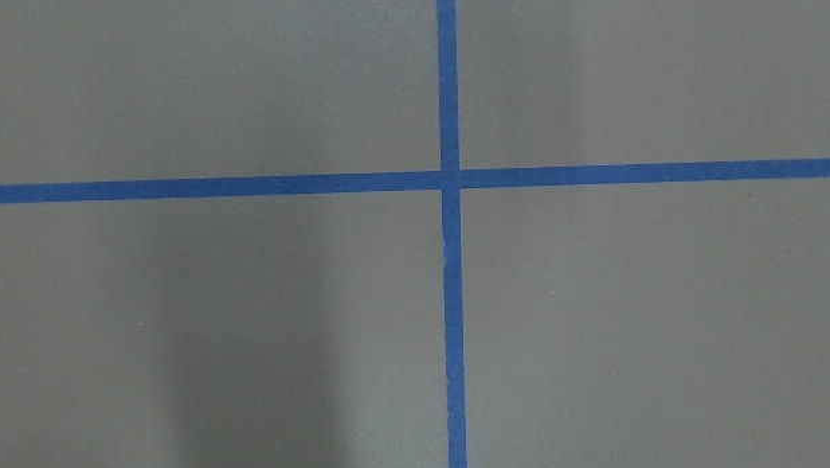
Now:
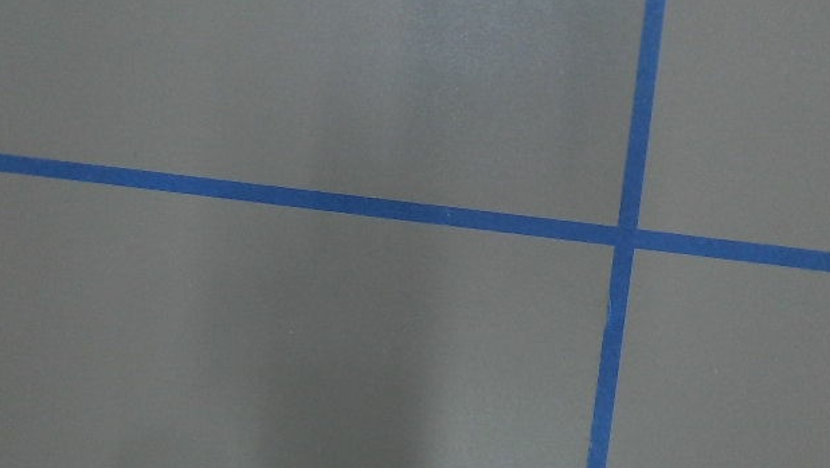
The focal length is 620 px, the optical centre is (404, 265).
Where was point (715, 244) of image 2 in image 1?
[534, 173]
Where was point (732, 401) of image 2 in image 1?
[571, 318]
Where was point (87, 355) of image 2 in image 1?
out of view
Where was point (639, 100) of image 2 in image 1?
[443, 45]
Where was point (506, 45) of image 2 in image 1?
[308, 8]
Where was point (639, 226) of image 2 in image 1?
[461, 167]
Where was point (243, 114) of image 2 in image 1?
[59, 115]
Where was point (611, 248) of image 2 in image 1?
[439, 191]
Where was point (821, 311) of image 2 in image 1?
[639, 221]
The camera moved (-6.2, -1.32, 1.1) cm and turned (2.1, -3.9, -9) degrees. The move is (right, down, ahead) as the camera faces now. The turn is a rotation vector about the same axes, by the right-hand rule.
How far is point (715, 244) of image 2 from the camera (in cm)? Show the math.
Match in image 1: (534, 173)
Lens distortion: small
With the camera's turn undone = (534, 173) rotated by (-2.1, 3.9, 9) degrees = (589, 220)
Disparity in x = 589 - 715 = -126 px
Pixels from centre = 589 - 404 = 185 px
Depth = (focal length × move right - pixels from centre × move ahead) / disparity = (620 × (-6.2) - 185 × 1.1) / (-126) = (-3844 - 203.5) / (-126) = -4047.5 / (-126) = 32.1 cm
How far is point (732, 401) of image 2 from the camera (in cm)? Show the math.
Match in image 1: (571, 318)
Lens distortion: small
With the camera's turn undone = (571, 318) rotated by (-2.1, 3.9, 9) degrees = (605, 372)
Disparity in x = 605 - 732 = -127 px
Pixels from centre = 605 - 404 = 201 px
Depth = (focal length × move right - pixels from centre × move ahead) / disparity = (620 × (-6.2) - 201 × 1.1) / (-127) = (-3844 - 221.1) / (-127) = -4065.1 / (-127) = 32.0 cm
